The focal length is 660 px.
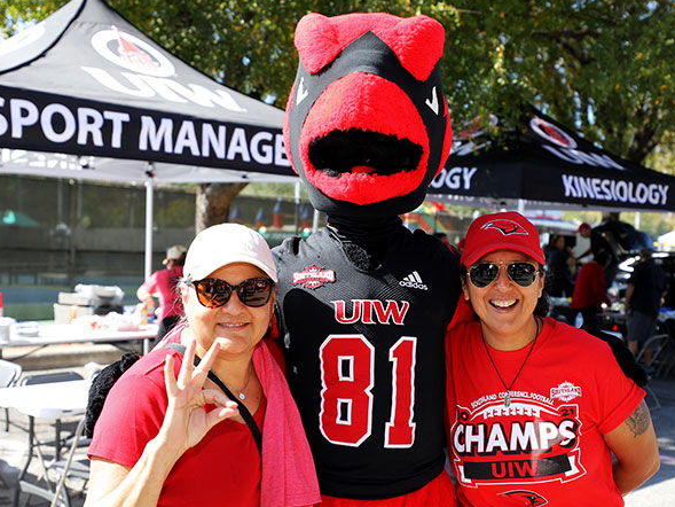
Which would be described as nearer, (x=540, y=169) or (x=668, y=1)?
(x=540, y=169)

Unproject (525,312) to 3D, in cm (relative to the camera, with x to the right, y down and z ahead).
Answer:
(62, 19, 218)

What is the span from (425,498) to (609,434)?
0.64m

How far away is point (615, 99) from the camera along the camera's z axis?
11.5m

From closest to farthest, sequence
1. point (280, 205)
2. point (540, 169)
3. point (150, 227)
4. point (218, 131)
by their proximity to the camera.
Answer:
1. point (218, 131)
2. point (540, 169)
3. point (150, 227)
4. point (280, 205)

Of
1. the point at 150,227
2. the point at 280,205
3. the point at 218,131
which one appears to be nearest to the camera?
the point at 218,131

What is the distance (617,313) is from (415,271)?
867cm

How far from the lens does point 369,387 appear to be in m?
2.19

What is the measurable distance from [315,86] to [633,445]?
1.60 m

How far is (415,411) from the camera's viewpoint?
2.23m

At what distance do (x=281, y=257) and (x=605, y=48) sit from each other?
21.2 feet

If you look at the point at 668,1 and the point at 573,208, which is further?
the point at 573,208

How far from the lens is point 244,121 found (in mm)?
4290

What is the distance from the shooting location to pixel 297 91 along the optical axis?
236cm

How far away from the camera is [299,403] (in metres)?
2.24

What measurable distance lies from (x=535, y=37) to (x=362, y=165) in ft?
22.5

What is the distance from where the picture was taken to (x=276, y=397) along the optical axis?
1917 mm

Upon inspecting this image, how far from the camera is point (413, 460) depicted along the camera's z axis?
222cm

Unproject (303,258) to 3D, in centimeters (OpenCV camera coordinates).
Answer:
(-12, 2, 233)

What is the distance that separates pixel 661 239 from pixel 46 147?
1371cm

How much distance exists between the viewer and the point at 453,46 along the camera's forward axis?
6.52 meters

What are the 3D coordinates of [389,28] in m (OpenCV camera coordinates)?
(0.17, -0.76, 2.24)

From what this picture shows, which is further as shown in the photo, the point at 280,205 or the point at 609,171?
the point at 280,205
